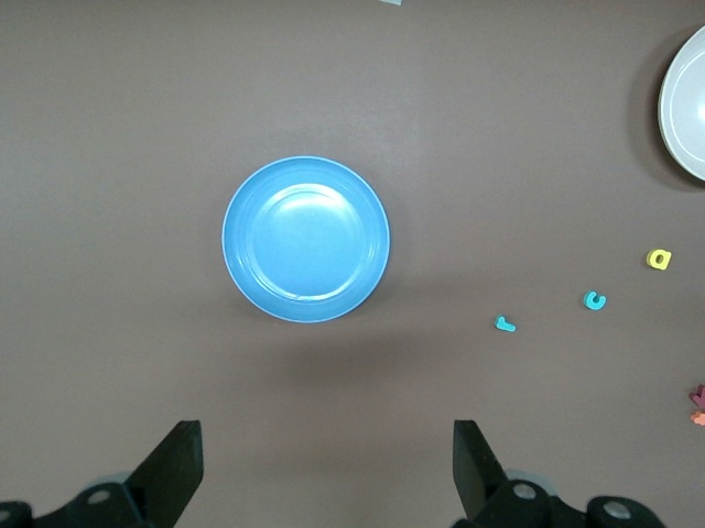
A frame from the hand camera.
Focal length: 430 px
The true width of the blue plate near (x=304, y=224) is 8 inches.
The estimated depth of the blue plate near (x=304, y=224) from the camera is 20 inches.
